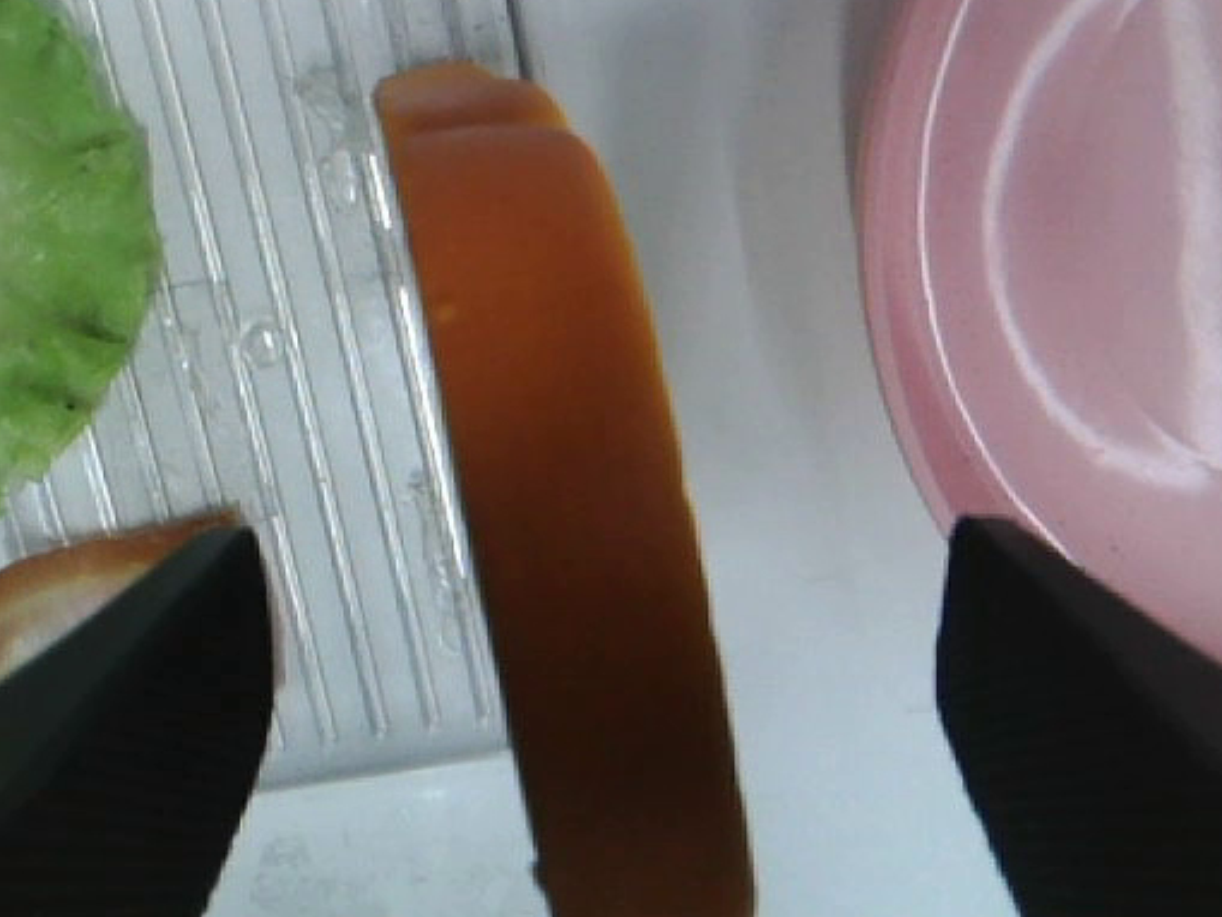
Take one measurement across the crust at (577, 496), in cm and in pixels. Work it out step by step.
True span: about 1.8 cm
Edge pixels: (467, 520), (683, 475)
Span in the image = sqrt((683 - 467)^2 + (520 - 475)^2) = 221 px
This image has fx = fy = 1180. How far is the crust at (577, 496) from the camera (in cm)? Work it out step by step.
Depth = focal length * true span / span in the image = 1180 * 1.8 / 221 = 9.6 cm
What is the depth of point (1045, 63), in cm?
21.3
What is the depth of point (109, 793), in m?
0.085
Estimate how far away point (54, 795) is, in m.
0.076
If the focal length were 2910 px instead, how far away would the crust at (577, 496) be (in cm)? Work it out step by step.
Depth = focal length * true span / span in the image = 2910 * 1.8 / 221 = 23.7 cm
